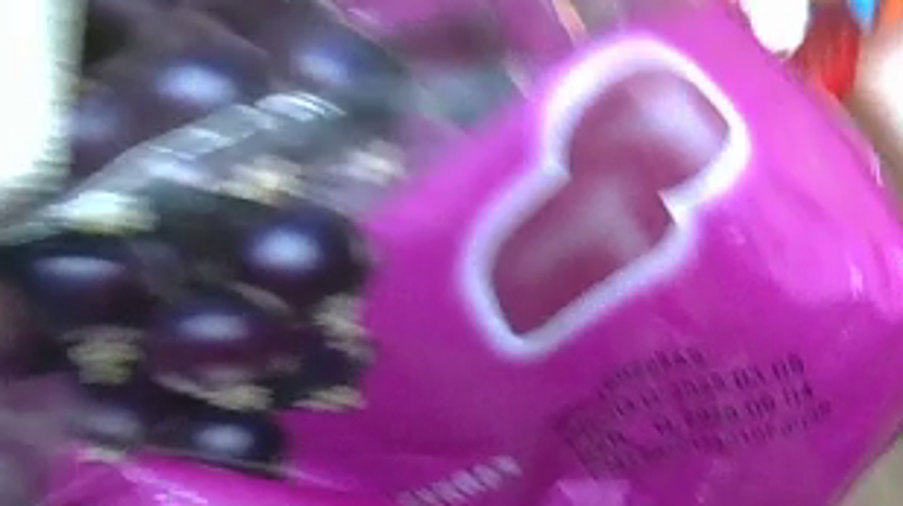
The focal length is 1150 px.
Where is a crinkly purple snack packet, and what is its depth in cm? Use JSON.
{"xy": [451, 288], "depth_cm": 11.2}
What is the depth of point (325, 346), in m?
0.111
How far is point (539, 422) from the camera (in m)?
0.126
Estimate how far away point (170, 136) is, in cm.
10.6
